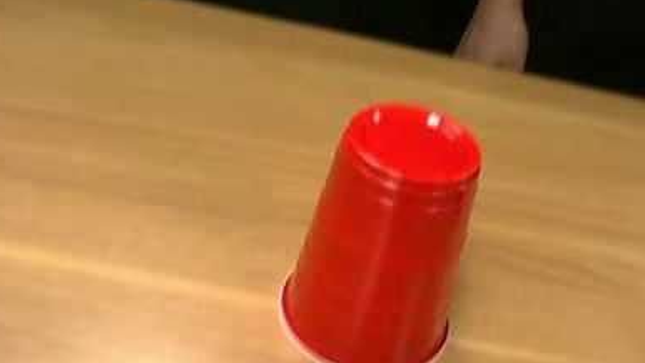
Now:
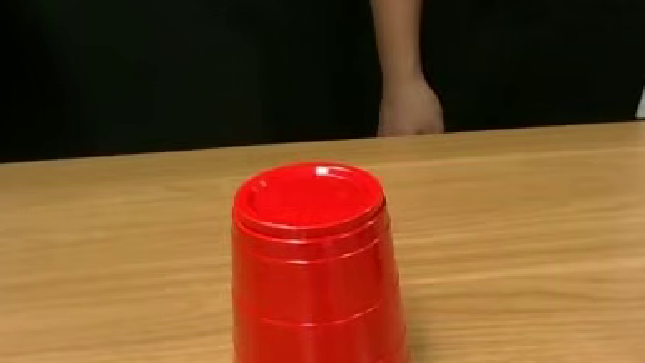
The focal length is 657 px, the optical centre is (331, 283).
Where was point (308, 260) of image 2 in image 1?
[396, 204]
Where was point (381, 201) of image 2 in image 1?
[476, 170]
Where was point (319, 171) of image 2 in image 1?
[430, 121]
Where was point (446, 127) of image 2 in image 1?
[526, 66]
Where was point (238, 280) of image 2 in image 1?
[329, 197]
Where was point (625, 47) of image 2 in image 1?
out of view
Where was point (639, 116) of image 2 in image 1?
out of view
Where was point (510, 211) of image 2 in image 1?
[566, 177]
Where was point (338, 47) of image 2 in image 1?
out of view
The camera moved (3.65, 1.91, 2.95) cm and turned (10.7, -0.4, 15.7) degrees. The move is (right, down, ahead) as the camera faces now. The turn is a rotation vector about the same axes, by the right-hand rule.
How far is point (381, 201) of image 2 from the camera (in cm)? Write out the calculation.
Match in image 1: (476, 170)
Lens distortion: small
With the camera's turn undone = (476, 170) rotated by (-10.7, 0.4, -15.7) degrees = (459, 257)
Parallax in x = 459 − 381 = 78 px
Pixels from centre = 459 − 331 = 128 px
Depth = (focal length × move right − pixels from centre × move ahead) / parallax = (657 × 3.65 − 128 × 2.95) / 78 = (2398.05 − 377.6) / 78 = 2020.45 / 78 = 25.9 cm
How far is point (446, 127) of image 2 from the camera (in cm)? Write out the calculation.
Match in image 1: (526, 66)
Lens distortion: small
With the camera's turn undone = (526, 66) rotated by (-10.7, 0.4, -15.7) degrees = (475, 152)
Parallax in x = 475 − 446 = 29 px
Pixels from centre = 475 − 331 = 144 px
Depth = (focal length × move right − pixels from centre × move ahead) / parallax = (657 × 3.65 − 144 × 2.95) / 29 = (2398.05 − 424.8) / 29 = 1973.25 / 29 = 68.0 cm
